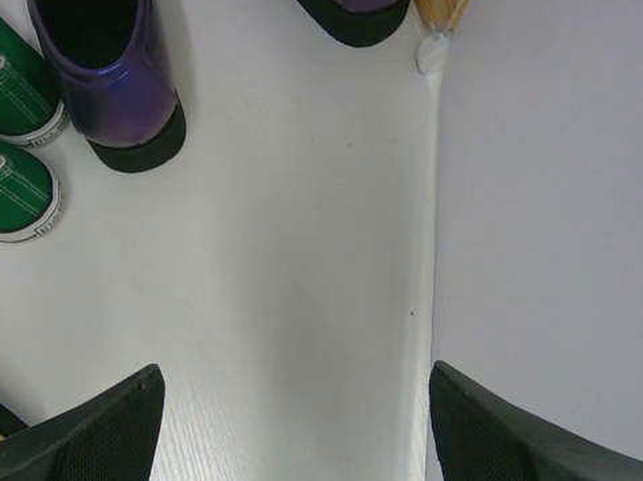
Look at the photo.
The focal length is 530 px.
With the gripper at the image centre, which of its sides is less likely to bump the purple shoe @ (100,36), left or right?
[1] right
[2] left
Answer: [1]
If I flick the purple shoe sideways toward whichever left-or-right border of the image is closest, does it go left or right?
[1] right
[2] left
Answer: [2]
